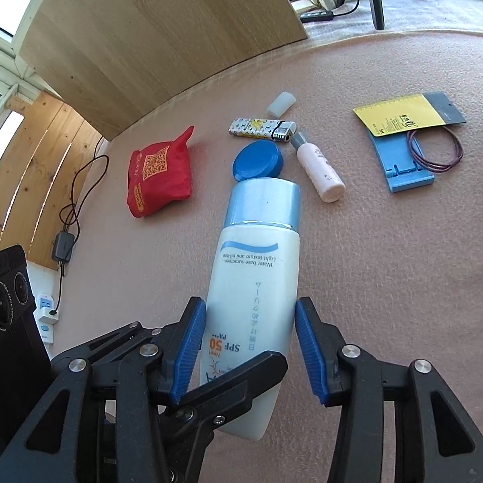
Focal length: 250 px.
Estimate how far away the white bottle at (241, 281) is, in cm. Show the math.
Physical size ≈ 4.3 cm
Endpoints: (210, 278), (296, 287)
Size in pixels = √((296 − 210)² + (287 − 278)²) = 86 px
Distance = focal length × physical size ÷ size in pixels = 250 × 4.3 ÷ 86 = 12.5 cm
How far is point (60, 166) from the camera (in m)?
0.505
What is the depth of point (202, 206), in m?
0.256
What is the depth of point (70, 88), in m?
0.389
